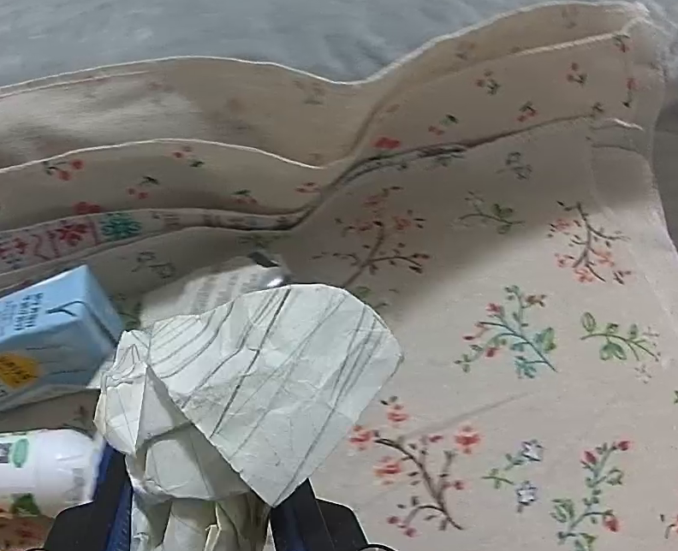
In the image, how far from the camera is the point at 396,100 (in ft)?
0.692

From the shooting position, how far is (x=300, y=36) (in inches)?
9.19

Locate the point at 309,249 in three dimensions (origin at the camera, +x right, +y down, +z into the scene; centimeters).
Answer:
(-1.5, -1.3, 27.0)

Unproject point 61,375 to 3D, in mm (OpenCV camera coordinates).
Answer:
(-122, 43, 206)

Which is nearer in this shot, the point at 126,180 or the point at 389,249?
the point at 126,180

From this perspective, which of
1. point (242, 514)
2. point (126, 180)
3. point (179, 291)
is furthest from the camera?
point (179, 291)

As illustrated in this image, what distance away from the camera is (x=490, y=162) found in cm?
26.4

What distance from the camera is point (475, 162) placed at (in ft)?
0.858

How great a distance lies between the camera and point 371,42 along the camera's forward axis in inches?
9.12

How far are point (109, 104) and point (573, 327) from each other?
0.762 ft

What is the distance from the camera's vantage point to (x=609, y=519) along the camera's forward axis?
0.183 meters

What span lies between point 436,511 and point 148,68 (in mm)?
215

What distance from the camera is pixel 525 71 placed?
0.224 meters

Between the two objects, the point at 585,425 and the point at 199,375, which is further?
the point at 585,425

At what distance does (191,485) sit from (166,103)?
0.545 ft

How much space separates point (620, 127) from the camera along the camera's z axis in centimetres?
26.1

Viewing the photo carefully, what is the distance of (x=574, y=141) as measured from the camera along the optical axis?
10.41 inches

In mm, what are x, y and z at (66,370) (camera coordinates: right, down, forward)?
(-118, 41, 205)

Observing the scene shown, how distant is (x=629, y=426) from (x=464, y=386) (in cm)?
8.2

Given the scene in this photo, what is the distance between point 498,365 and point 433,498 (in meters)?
0.066

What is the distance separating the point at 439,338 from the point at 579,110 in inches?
5.60

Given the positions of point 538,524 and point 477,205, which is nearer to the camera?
point 538,524

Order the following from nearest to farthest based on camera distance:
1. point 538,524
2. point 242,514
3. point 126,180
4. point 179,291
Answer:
point 242,514 < point 538,524 < point 126,180 < point 179,291
